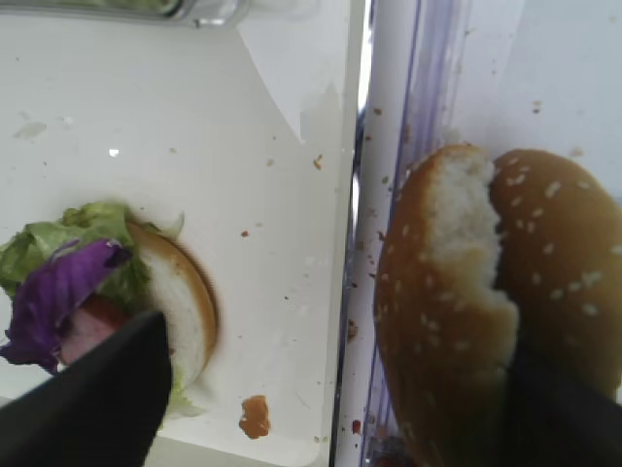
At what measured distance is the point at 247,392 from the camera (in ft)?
0.770

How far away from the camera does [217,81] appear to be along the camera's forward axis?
178mm

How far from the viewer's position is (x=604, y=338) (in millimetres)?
98

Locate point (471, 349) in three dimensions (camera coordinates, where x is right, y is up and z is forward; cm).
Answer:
(3.1, -2.6, 9.4)

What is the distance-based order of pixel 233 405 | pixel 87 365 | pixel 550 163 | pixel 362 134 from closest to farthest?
1. pixel 87 365
2. pixel 550 163
3. pixel 362 134
4. pixel 233 405

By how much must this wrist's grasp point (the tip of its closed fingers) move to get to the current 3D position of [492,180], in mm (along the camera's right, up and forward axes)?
(46, 43, 4)

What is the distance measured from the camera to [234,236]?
202 millimetres

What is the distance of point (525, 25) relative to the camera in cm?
14.9

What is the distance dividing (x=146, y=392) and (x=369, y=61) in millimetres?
122

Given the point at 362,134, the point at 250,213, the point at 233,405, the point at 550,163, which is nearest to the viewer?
the point at 550,163

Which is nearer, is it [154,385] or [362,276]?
[154,385]

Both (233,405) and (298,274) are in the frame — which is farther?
(233,405)

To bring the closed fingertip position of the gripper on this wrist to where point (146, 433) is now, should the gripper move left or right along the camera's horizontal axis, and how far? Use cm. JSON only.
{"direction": "left", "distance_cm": 3.7}

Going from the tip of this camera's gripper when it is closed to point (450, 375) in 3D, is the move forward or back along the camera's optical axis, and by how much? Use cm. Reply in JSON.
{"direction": "back", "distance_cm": 2.3}

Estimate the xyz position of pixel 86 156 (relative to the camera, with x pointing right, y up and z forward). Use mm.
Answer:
(-96, 27, 203)

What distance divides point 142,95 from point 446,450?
161mm

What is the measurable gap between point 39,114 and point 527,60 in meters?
0.190

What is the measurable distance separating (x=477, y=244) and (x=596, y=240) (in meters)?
0.024

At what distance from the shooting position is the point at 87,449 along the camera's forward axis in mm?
81

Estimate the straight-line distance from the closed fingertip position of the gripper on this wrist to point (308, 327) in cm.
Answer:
9.3

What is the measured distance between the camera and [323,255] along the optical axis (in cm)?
19.5

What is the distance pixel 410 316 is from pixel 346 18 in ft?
0.342

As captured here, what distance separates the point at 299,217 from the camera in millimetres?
191

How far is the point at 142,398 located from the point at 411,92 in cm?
12.5

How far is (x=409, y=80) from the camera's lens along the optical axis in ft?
0.535

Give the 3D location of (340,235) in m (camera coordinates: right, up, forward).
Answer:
(0.011, -0.007, 0.190)

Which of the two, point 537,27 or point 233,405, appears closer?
point 537,27
